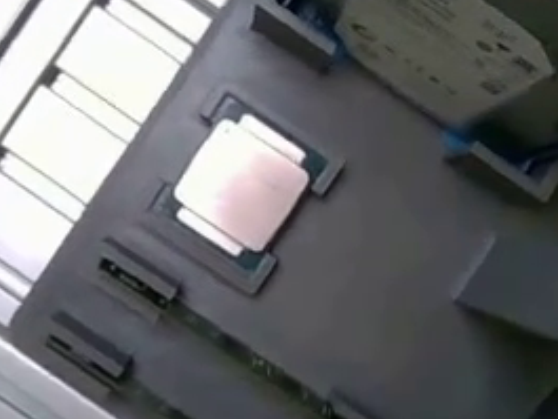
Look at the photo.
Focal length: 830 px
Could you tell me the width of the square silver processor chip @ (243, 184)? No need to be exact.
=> roughly 4 centimeters
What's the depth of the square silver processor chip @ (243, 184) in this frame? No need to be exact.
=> Somewhere near 32 centimeters.
